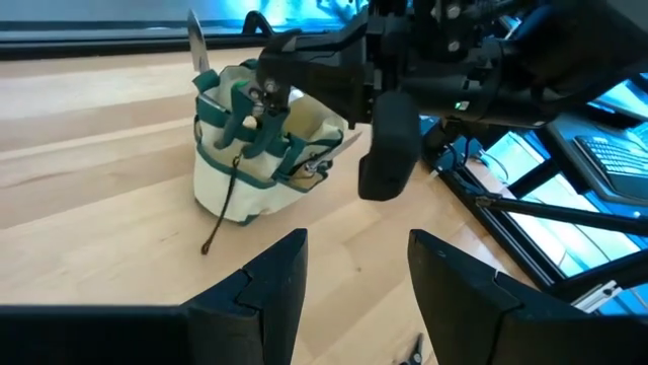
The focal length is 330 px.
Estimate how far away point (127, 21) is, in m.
1.79
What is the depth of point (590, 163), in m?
0.91
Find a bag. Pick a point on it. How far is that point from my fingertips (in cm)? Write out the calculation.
Where the fingertips would meet: pixel (357, 243), depth ~ 11.0 cm
Bag: pixel (255, 150), depth ~ 31.9 cm
Ahead = object depth - fingertip depth = 31.9 - 11.0 = 20.9 cm
Right of the fingertips ~ -8.0 cm
Down from the fingertips ~ -5.3 cm
Distance = sqrt(ahead**2 + right**2 + down**2) = sqrt(20.9**2 + (-8.0)**2 + (-5.3)**2) = 23.0 cm
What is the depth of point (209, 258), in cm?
38.5
